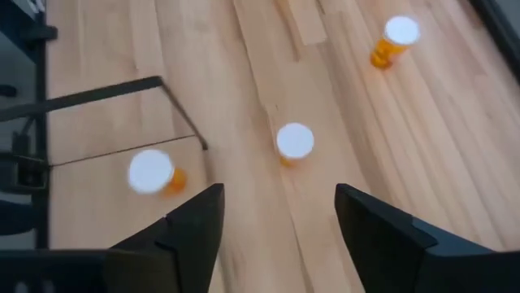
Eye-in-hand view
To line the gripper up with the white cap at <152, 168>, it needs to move 11.9 cm to the left.
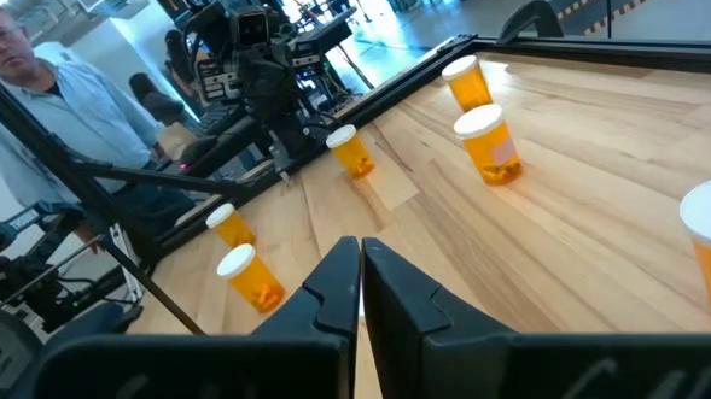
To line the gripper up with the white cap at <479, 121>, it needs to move 13.0 cm to the right.
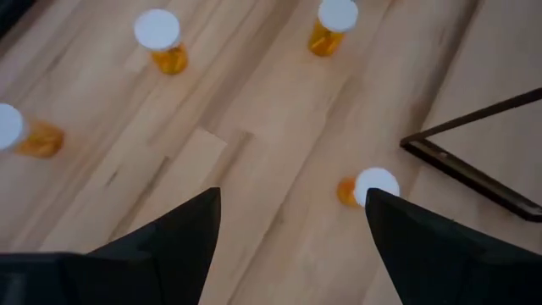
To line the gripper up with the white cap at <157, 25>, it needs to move 13.0 cm to the left.
